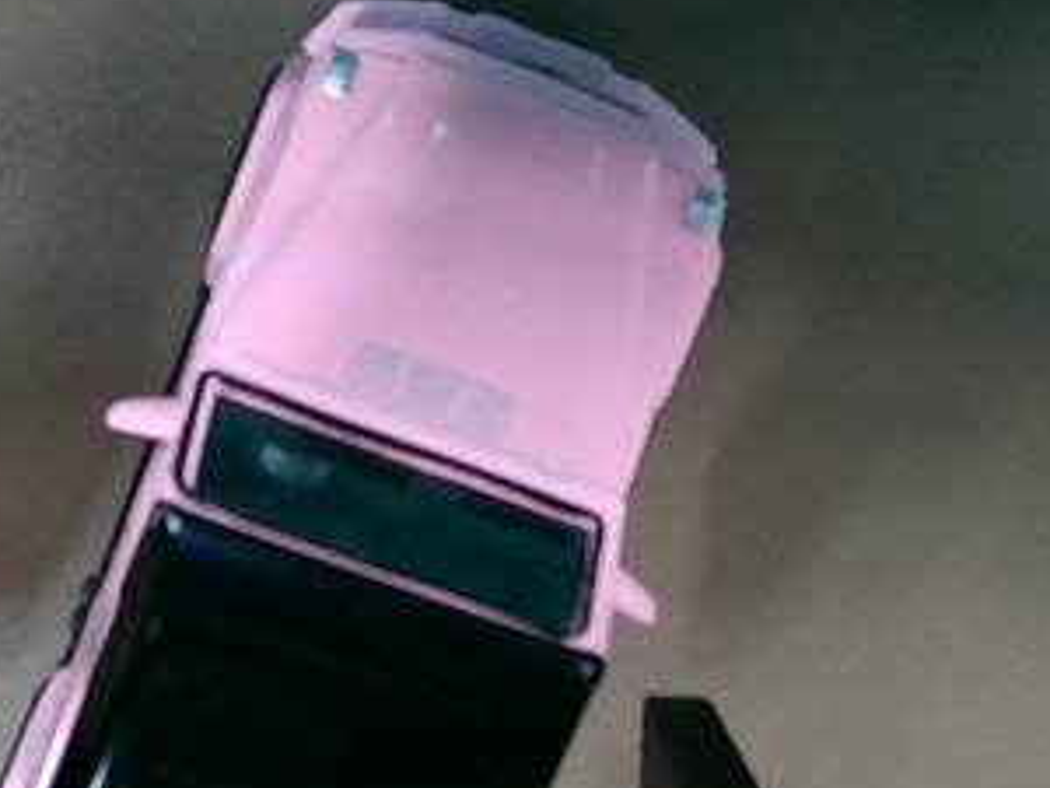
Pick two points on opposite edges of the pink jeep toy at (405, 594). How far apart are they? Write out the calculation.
Physical span ≈ 4.6 cm
Opposite edges: (128, 510), (604, 654)
Span in pixels = √((604 − 128)² + (654 − 510)²) = 497 px
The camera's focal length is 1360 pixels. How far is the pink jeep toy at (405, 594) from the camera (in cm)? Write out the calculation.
Depth = focal length × physical span ÷ span in pixels = 1360 × 4.6 ÷ 497 = 12.6 cm
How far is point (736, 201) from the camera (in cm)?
16.8
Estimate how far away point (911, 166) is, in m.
0.17
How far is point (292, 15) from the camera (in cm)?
16.6
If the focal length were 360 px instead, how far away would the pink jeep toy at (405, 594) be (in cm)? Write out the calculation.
Depth = focal length × physical span ÷ span in pixels = 360 × 4.6 ÷ 497 = 3.3 cm
